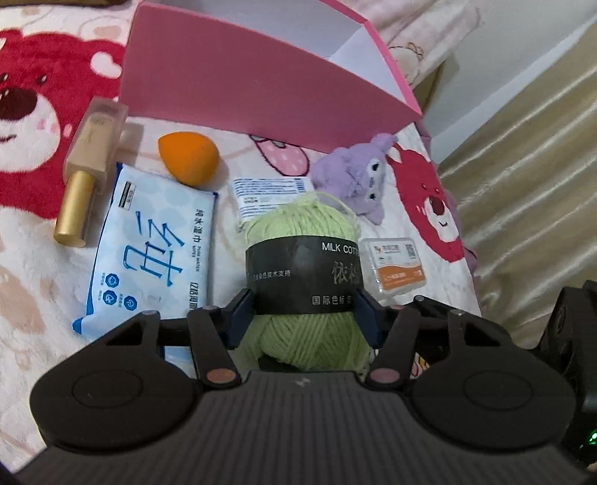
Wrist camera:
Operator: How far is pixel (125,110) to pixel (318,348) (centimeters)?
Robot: 21.0
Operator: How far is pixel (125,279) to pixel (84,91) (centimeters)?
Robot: 17.4
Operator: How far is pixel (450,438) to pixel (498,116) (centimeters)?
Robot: 87.7
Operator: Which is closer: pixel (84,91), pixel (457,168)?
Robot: pixel (84,91)
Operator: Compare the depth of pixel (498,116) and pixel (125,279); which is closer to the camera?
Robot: pixel (125,279)
